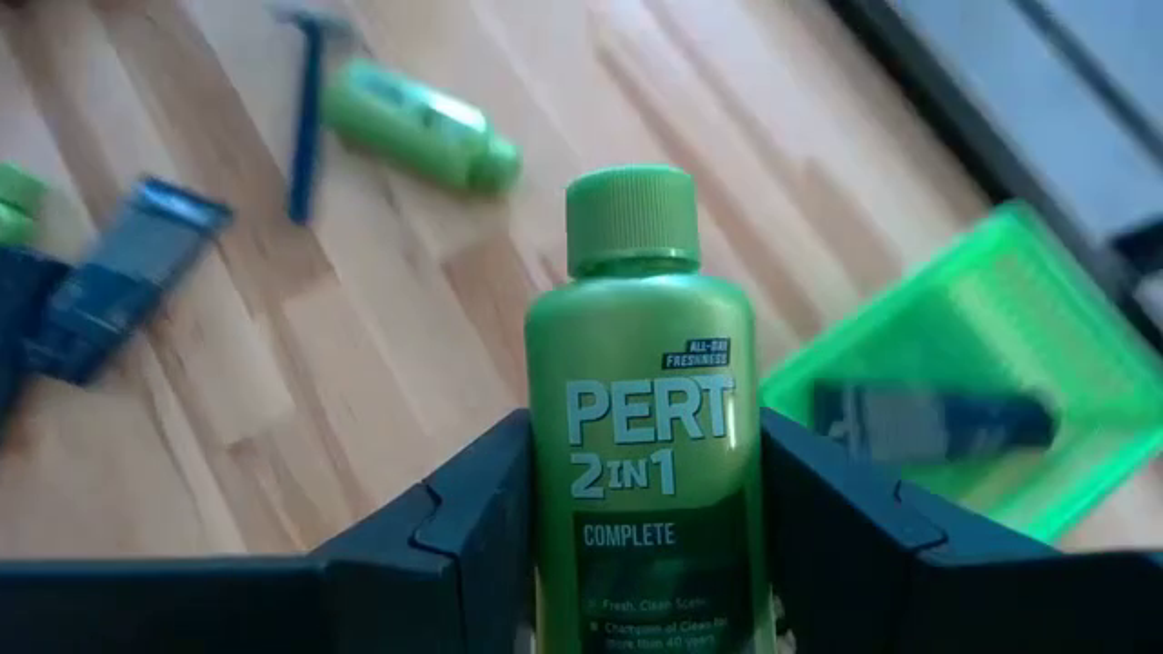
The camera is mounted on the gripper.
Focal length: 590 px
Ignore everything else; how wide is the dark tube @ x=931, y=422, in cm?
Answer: 3 cm
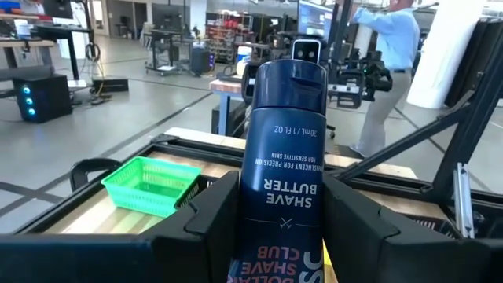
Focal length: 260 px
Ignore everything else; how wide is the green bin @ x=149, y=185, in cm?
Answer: 16 cm
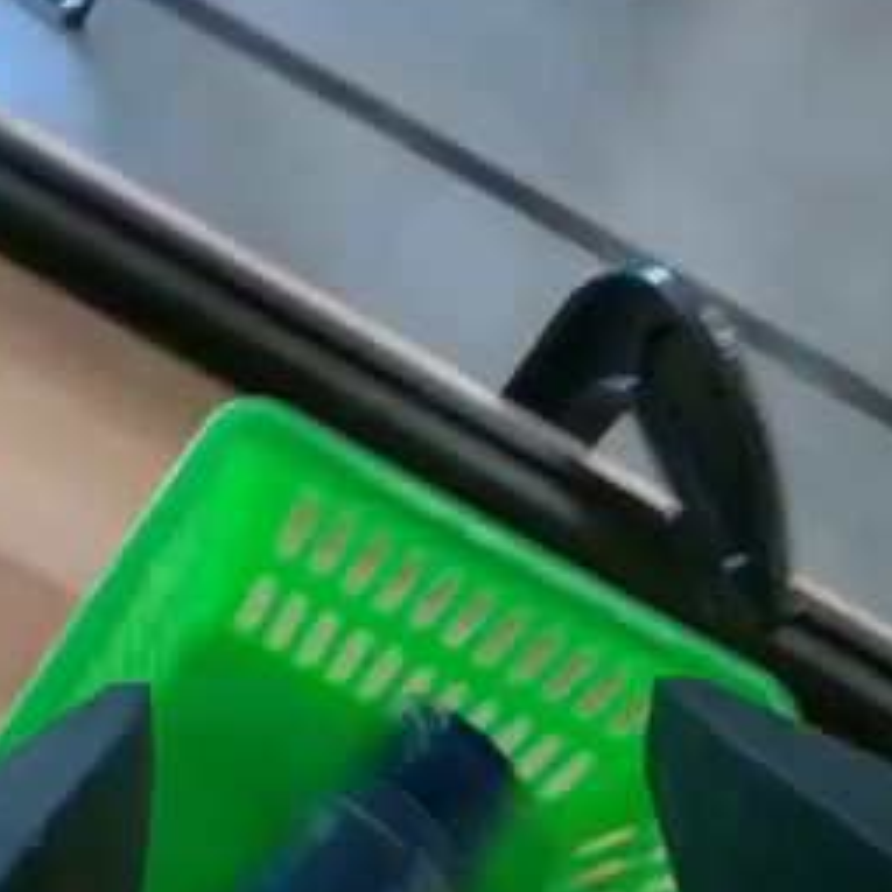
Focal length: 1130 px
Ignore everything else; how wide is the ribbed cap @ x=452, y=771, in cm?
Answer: 2 cm
